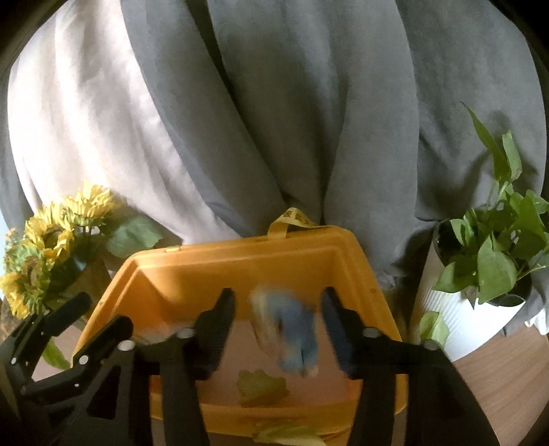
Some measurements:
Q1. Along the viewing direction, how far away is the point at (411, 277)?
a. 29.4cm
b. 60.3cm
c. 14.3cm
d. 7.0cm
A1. a

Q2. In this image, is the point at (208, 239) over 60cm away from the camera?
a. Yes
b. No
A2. b

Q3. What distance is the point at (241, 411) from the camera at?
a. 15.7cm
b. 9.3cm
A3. b

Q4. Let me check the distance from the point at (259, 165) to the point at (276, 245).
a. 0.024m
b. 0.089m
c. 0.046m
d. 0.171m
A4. b

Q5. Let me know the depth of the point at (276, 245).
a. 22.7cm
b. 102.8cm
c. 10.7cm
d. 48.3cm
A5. a

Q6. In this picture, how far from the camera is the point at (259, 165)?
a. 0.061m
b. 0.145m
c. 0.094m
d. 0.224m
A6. d

